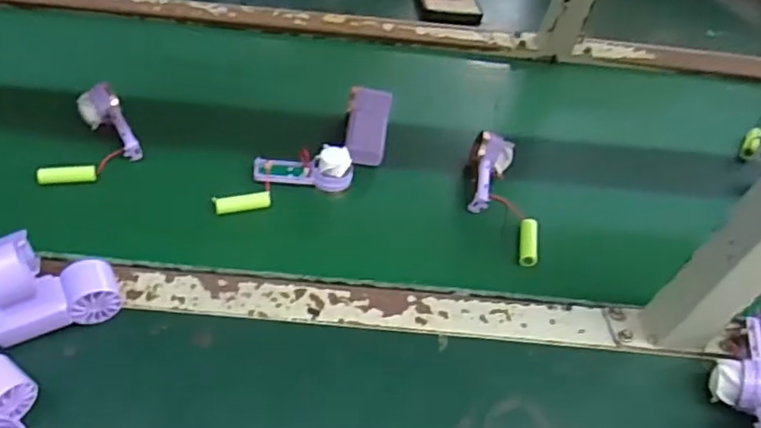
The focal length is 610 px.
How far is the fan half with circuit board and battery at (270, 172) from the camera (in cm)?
58.2
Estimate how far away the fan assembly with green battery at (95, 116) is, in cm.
59.1
